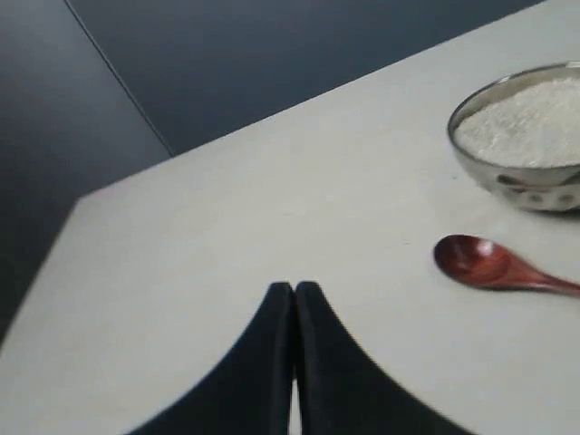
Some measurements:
[request] Is the fingertip distance to the bowl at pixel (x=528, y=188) shorter than 500 mm?
[reply] yes
[request] Which way is the spoon from the gripper, left or right?
[reply] Right.
[request] gripper pushed 140 mm where it points... still short of the spoon?
[reply] yes
